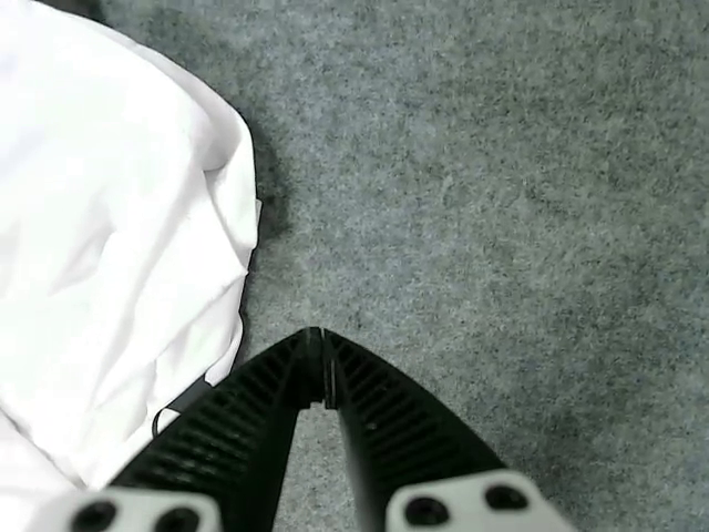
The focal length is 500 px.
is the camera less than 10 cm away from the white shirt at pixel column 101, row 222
No
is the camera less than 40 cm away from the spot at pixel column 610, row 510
Yes
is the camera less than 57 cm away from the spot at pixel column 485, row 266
Yes
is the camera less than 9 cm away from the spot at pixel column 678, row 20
No
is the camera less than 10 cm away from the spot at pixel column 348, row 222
No
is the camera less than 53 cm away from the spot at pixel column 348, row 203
Yes
